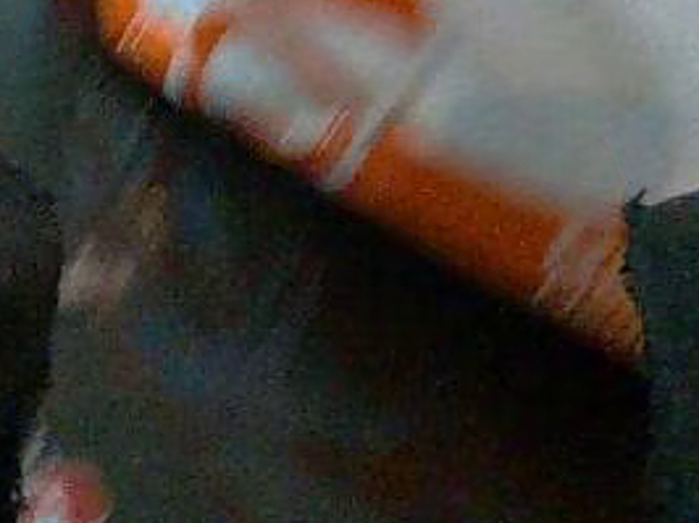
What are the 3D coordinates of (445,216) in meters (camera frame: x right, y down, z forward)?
(0.025, -0.012, 0.283)

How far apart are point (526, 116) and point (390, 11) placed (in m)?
0.039

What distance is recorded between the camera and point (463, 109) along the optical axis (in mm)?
248

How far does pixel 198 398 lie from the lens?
28.6cm

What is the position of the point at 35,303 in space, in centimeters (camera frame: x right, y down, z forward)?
(-2.5, 0.3, 8.3)

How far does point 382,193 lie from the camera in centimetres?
28.9

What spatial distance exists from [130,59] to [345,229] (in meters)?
0.087

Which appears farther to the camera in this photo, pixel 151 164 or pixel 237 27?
pixel 151 164

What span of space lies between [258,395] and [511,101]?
10.8 cm

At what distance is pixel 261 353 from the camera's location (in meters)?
0.297

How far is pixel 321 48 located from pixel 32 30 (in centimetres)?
11.5

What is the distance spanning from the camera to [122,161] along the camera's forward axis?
0.310 meters

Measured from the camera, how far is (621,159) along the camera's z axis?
236mm

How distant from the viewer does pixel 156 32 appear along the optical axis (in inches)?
11.43

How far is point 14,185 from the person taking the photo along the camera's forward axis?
0.091 meters

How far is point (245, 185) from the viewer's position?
12.53 inches

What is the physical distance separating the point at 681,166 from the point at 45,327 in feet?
0.567

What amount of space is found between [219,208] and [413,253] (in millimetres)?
60

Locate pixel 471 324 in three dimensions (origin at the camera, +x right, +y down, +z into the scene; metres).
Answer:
(0.035, 0.017, 0.317)
